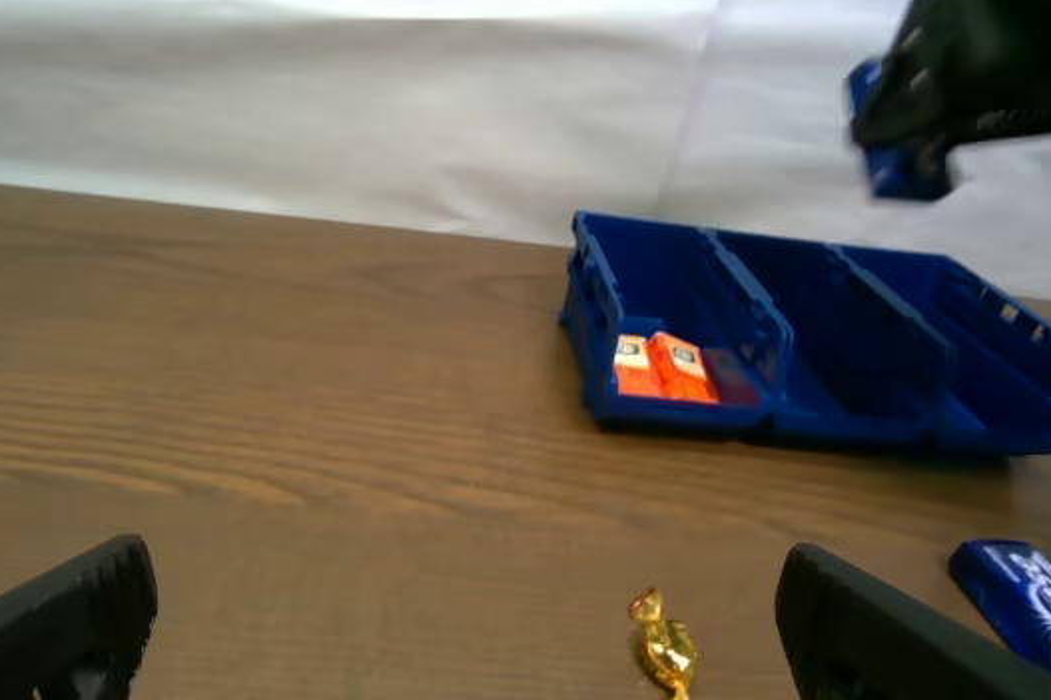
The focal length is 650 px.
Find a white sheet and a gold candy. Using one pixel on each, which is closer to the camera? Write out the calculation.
White sheet: pixel (419, 104), depth: about 55.1 cm
Gold candy: pixel (669, 651), depth: about 26.4 cm
Depths: 26.4 < 55.1
Closer: gold candy
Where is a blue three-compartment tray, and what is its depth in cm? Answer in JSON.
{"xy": [872, 350], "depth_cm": 41.9}
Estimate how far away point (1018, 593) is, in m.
0.292
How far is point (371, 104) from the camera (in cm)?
55.1
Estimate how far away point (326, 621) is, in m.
0.265
